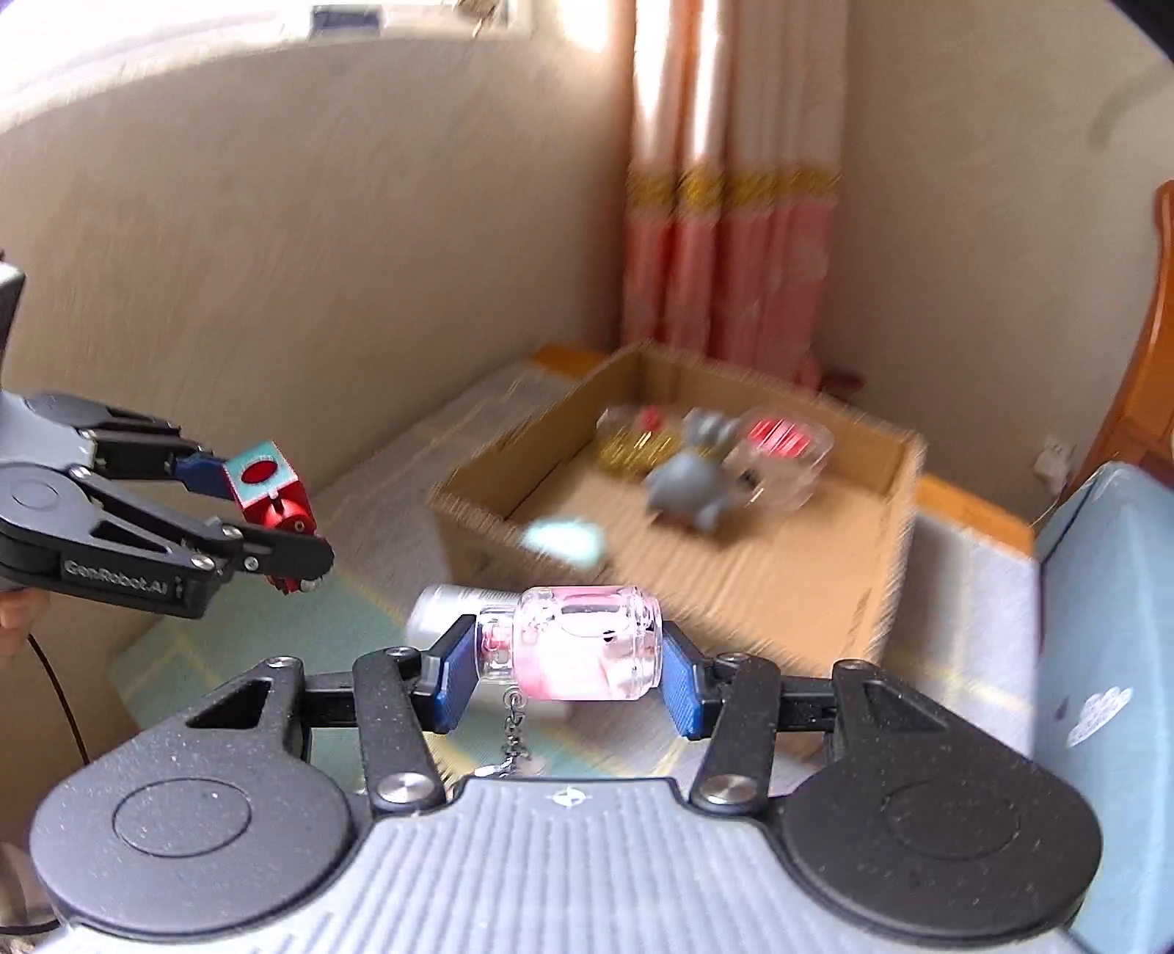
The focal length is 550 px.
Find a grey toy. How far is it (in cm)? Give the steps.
Pixel: (690, 488)
Edge pixels: (679, 519), (720, 413)
Size in pixels = sqrt((720 - 679)^2 + (519 - 413)^2) = 114 px
Actual size: about 7.5 cm
Distance = focal length * actual size / size in pixels = 550 * 7.5 / 114 = 36.2 cm
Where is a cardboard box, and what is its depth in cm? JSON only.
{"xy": [805, 588], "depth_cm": 33.0}
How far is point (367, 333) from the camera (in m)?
0.423
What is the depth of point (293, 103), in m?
0.264
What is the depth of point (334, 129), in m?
0.303
